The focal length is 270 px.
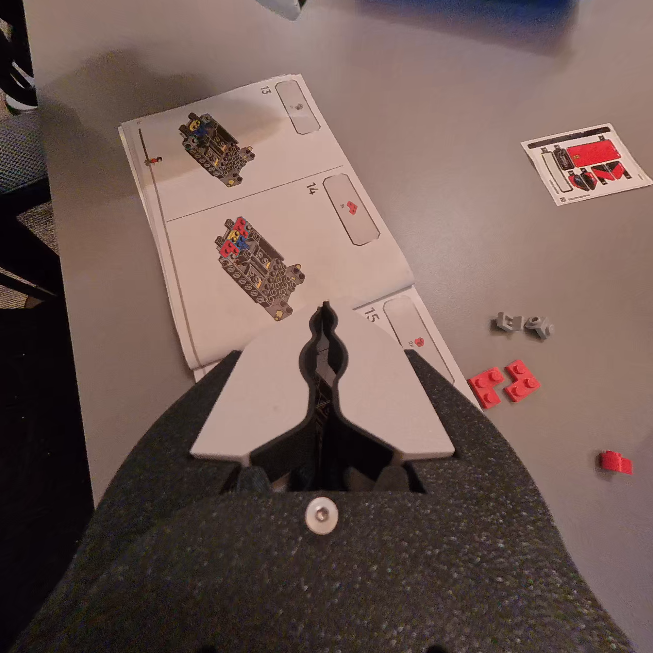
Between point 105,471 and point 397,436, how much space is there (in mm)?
144

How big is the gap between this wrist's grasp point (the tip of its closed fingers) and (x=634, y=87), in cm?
28.3

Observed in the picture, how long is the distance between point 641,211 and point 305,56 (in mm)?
253

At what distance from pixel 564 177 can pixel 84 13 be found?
387mm

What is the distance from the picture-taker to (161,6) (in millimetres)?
225

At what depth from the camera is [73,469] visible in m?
0.136

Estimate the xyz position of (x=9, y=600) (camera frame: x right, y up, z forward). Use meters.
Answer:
(-0.138, -0.119, 0.119)

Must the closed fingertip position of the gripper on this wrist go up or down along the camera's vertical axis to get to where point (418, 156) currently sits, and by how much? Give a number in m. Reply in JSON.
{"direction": "up", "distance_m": 0.103}

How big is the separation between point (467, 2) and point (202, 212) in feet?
0.923

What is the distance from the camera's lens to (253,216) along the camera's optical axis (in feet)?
0.554

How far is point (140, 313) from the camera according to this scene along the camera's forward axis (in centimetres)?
15.2

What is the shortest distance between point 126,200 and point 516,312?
0.244 metres

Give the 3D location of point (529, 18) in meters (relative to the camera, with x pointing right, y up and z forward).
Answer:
(0.163, 0.248, 0.220)

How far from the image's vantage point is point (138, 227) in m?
0.168

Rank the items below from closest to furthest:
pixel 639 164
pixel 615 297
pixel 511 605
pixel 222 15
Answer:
pixel 511 605
pixel 615 297
pixel 639 164
pixel 222 15

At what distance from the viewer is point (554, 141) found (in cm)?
18.5

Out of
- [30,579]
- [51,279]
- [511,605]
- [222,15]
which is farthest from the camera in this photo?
[51,279]

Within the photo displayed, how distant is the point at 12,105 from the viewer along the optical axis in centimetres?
84.5

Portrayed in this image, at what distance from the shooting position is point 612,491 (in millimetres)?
127

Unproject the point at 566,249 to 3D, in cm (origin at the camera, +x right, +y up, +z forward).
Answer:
(14.3, 4.6, 16.3)

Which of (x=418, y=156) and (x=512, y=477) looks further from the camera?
(x=418, y=156)

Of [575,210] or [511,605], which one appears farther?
[575,210]

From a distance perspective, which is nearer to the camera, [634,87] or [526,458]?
[526,458]

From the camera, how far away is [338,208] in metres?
0.170

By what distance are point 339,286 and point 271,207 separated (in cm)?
6.8

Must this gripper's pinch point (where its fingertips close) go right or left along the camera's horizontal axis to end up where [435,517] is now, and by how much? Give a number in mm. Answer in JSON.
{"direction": "right", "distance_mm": 21}

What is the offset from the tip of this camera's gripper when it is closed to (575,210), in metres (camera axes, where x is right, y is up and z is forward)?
(0.156, 0.063, 0.027)
